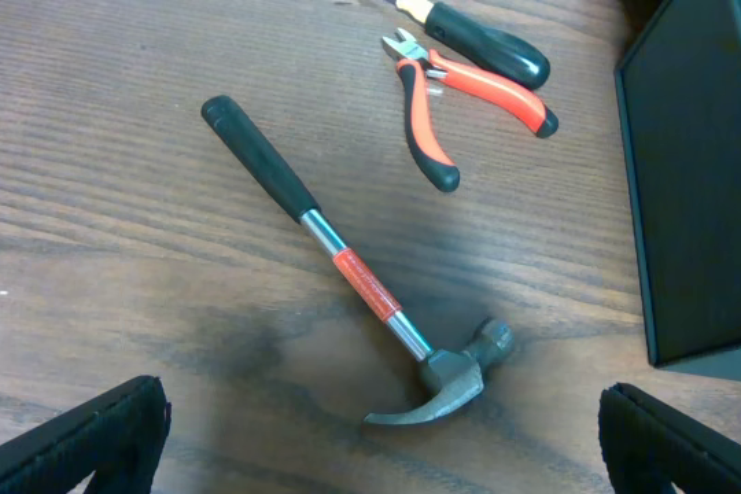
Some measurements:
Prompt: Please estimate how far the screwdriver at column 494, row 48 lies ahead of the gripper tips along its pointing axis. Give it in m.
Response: about 0.197 metres

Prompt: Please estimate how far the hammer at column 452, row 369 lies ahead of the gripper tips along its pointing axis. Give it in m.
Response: about 0.059 metres

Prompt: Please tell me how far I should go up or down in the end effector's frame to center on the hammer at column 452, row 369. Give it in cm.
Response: 4.1 centimetres down

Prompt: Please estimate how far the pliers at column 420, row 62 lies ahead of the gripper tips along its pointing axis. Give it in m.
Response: about 0.192 metres

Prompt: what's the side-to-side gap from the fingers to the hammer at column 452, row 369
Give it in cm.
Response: 2.5 centimetres to the right

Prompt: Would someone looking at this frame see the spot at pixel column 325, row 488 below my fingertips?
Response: yes

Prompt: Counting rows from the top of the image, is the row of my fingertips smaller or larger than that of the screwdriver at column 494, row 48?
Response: larger

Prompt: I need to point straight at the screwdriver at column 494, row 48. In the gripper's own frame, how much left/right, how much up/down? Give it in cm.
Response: 6.0 centimetres to the right; 6.3 centimetres up

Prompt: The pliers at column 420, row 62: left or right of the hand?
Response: right

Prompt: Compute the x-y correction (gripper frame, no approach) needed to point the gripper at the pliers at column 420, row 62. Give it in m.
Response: 0.019 metres to the right; 0.056 metres up

